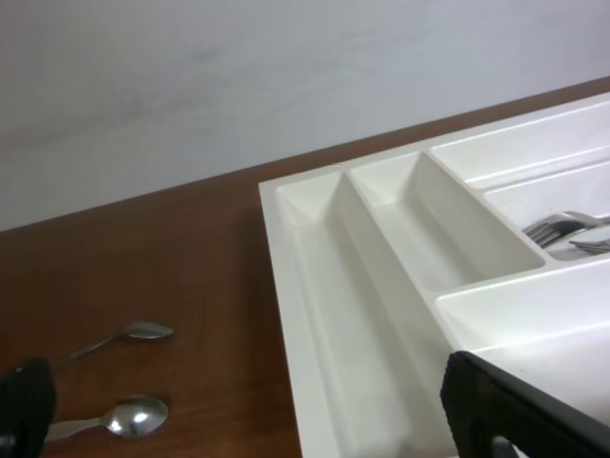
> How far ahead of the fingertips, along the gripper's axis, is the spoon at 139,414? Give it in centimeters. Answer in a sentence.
The axial distance from the jaws to the spoon at 139,414 is 12.7cm.
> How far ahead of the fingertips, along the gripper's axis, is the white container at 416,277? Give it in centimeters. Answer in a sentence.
The axial distance from the jaws to the white container at 416,277 is 16.6cm.
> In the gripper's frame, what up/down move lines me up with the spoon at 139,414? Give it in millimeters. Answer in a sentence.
For the arm to point straight at the spoon at 139,414, its up/down shift in the end effector's frame is 166mm down.
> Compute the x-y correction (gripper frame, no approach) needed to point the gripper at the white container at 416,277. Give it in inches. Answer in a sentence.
Aligning the claw with the white container at 416,277 in the tool frame takes 4.4in right and 3.1in down.
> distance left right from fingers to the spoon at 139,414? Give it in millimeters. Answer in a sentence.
To be in line with the spoon at 139,414, the fingertips should slide 77mm left.
